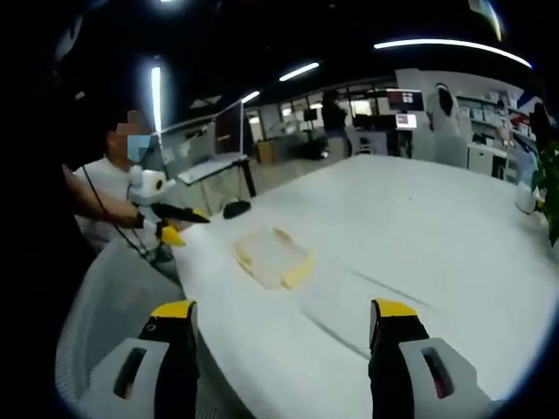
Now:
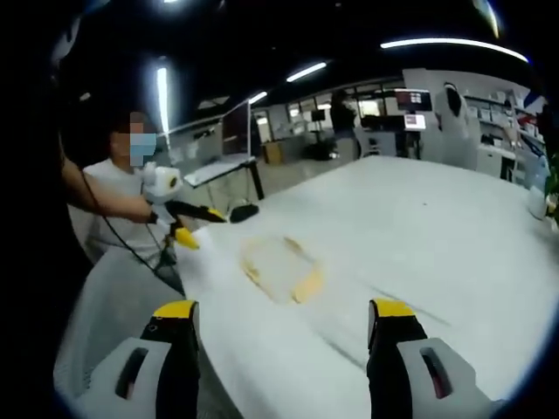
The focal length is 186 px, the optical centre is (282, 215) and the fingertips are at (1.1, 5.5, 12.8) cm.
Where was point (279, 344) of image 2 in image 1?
[272, 328]
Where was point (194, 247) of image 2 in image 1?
[181, 245]
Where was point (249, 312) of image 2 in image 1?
[243, 299]
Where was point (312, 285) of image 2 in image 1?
[303, 274]
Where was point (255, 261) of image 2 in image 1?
[248, 253]
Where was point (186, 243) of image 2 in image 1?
[173, 241]
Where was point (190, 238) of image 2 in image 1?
[178, 236]
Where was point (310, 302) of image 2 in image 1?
[301, 289]
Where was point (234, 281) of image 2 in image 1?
[228, 271]
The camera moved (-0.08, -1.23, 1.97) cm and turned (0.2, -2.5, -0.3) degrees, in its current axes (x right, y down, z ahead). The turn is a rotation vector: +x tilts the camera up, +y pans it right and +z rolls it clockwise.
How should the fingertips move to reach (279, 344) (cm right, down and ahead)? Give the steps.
In image 1: (272, 328)
Lens distortion: too large to triangulate
Depth ≈ 19.4 cm
Right of the camera ≈ -0.4 cm
Down from the camera ≈ 16.4 cm
From the fingertips = (right, down, depth) − fingertips = (-0.4, 16.4, 19.4) − (1.1, 5.5, 12.8) = (-1.5, 10.9, 6.6) cm
Would closing now pinch that exact spot? no
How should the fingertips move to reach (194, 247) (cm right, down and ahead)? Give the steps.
In image 1: (181, 245)
Lens distortion: too large to triangulate
Depth ≈ 29.6 cm
Right of the camera ≈ -15.5 cm
Down from the camera ≈ 5.7 cm
From the fingertips = (right, down, depth) − fingertips = (-15.5, 5.7, 29.6) − (1.1, 5.5, 12.8) = (-16.6, 0.2, 16.8) cm
Would closing now pinch that exact spot? no
